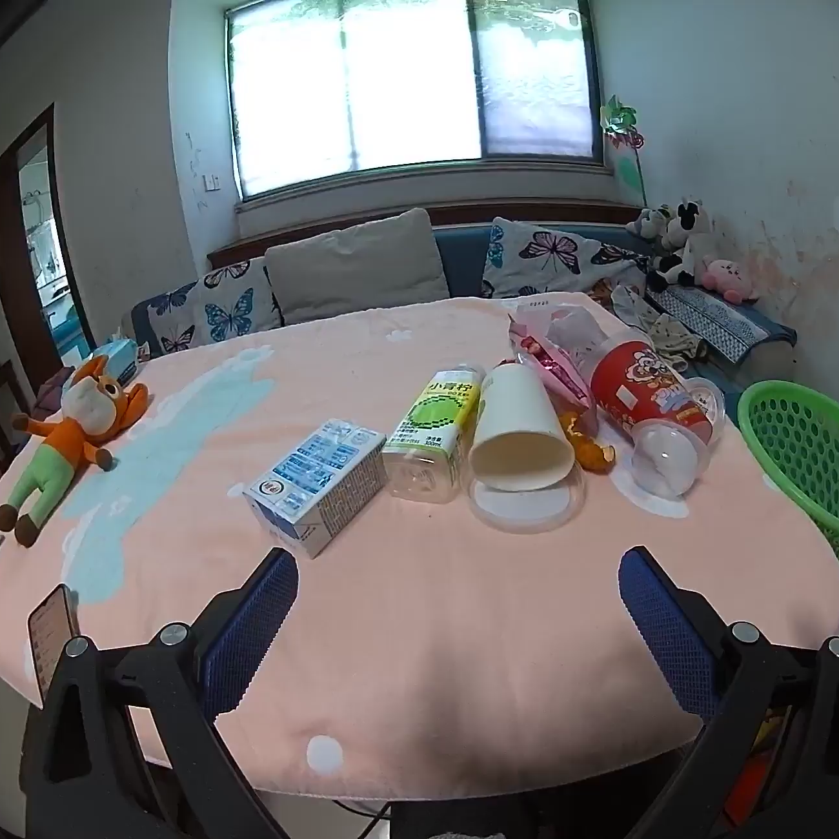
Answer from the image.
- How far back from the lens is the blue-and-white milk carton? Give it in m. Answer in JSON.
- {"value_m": 0.270}
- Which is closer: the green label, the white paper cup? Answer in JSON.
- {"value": "white paper cup"}
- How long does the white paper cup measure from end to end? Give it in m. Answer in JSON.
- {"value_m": 0.095}
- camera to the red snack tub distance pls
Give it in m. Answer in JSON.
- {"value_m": 0.295}
